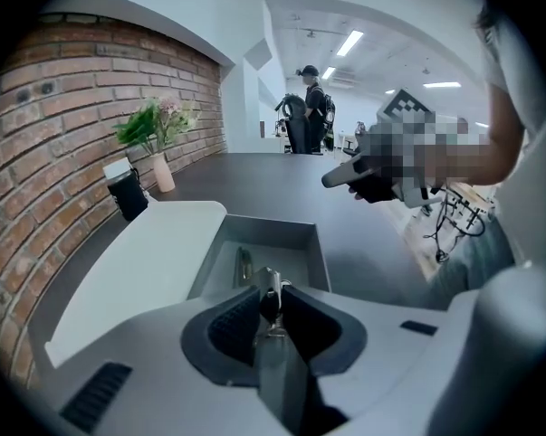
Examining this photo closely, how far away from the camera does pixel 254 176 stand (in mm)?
470

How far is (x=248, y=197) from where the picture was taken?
351 mm

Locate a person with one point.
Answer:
(312, 107)

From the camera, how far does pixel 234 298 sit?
3.07 inches

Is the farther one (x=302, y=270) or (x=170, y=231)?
(x=302, y=270)

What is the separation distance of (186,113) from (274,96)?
252.3cm

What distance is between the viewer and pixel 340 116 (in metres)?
3.54

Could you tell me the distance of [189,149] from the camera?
2.062 ft

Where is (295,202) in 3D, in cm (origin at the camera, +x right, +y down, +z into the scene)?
(5.6, -3.9, 33.4)

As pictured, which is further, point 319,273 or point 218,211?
point 218,211

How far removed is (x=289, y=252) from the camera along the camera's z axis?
0.20 meters

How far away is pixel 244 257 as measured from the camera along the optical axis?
0.619ft

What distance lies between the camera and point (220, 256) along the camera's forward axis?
0.19 meters

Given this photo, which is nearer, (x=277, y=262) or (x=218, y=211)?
(x=218, y=211)

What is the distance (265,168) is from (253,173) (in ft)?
0.23

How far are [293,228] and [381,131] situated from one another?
0.613 ft

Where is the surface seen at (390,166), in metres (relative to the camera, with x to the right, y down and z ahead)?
(0.161, -0.070, 0.147)

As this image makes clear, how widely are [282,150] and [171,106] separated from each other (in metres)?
0.73
